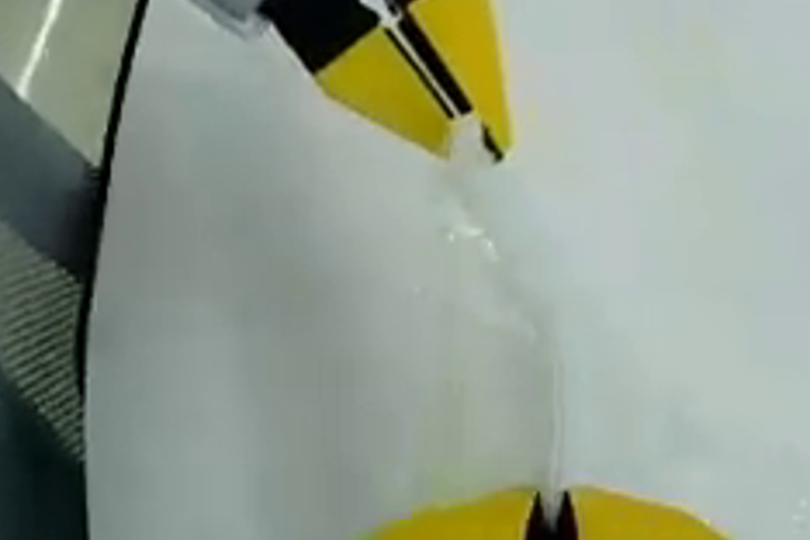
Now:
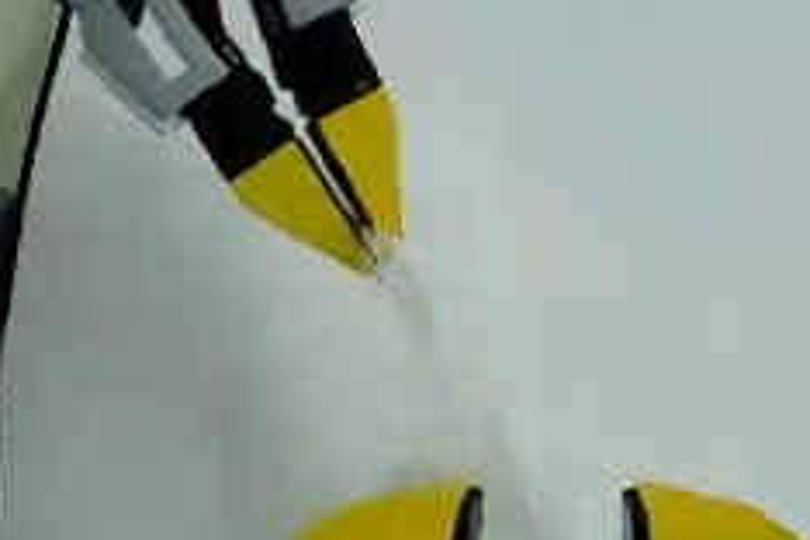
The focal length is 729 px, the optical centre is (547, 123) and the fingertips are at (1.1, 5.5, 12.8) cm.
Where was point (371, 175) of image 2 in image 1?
[468, 58]
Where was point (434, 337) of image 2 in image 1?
[546, 255]
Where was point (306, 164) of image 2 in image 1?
[397, 53]
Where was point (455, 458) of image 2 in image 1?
[572, 393]
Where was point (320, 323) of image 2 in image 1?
[423, 250]
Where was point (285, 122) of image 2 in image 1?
[372, 12]
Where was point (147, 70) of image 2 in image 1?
out of view
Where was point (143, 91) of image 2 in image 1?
out of view
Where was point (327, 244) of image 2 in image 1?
[421, 134]
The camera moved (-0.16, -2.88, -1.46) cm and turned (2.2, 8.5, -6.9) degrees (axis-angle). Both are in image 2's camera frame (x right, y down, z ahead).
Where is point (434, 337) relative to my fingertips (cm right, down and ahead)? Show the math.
Same point in image 1: (546, 255)
Lens distortion: too large to triangulate
Depth ≈ 27.3 cm
Right of the camera ≈ -4.4 cm
Down from the camera ≈ 8.4 cm
Offset = (right, down, depth) − fingertips = (-4.4, 8.4, 27.3) − (1.1, 5.5, 12.8) = (-5.5, 2.9, 14.5) cm
Between the fingers? no
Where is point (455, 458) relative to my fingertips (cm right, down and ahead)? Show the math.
Same point in image 1: (572, 393)
Lens distortion: too large to triangulate
Depth ≈ 23.7 cm
Right of the camera ≈ -3.2 cm
Down from the camera ≈ 11.9 cm
Offset = (right, down, depth) − fingertips = (-3.2, 11.9, 23.7) − (1.1, 5.5, 12.8) = (-4.3, 6.4, 10.9) cm
Between the fingers? no
